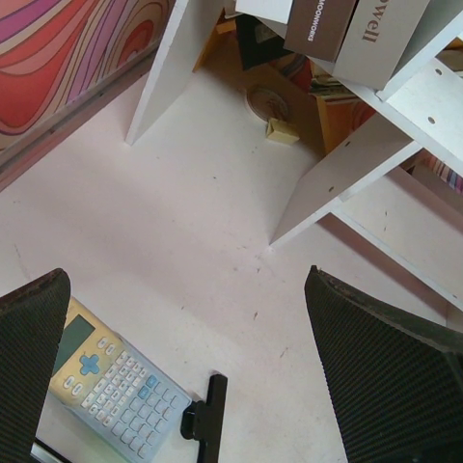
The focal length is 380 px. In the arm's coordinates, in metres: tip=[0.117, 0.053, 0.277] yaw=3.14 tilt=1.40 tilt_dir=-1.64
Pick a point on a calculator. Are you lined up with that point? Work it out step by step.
Calculator: pixel (112, 388)
Going straight down, the gripper lands at: (86, 371)
Offset right in the picture ≈ 0.025 m
Offset up in the picture ≈ -0.014 m
Picture right, in the arm's axes = (cos(yaw), sin(yaw)) = (cos(3.14), sin(3.14)) = (-1.000, 0.002)
Picture up, in the arm's axes = (-sin(yaw), cos(yaw)) = (-0.002, -1.000)
Move = offset right × picture right + offset up × picture up = 0.025 × (-1.000, 0.002) + (-0.014) × (-0.002, -1.000) = (-0.025, 0.014) m
Target = tip + move = (0.117, 0.053) + (-0.025, 0.014) = (0.092, 0.067) m
Length of the move = √((-0.025)² + 0.014²) = 0.029 m
Lined up (within 0.02 m)? 0.029 ≥ 0.02, so no
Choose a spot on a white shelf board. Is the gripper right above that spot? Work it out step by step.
White shelf board: pixel (395, 212)
Going straight down, the gripper lands at: (86, 371)
Offset right in the picture ≈ 0.336 m
Offset up in the picture ≈ 0.190 m
Picture right, in the arm's axes = (cos(yaw), sin(yaw)) = (cos(3.14), sin(3.14)) = (-1.000, 0.002)
Picture up, in the arm's axes = (-sin(yaw), cos(yaw)) = (-0.002, -1.000)
Move = offset right × picture right + offset up × picture up = 0.336 × (-1.000, 0.002) + 0.190 × (-0.002, -1.000) = (-0.336, -0.189) m
Target = tip + move = (0.117, 0.053) + (-0.336, -0.189) = (-0.219, -0.136) m
Length of the move = √((-0.336)² + (-0.189)²) = 0.386 m
Lined up (within 0.02 m)? 0.386 ≥ 0.02, so no
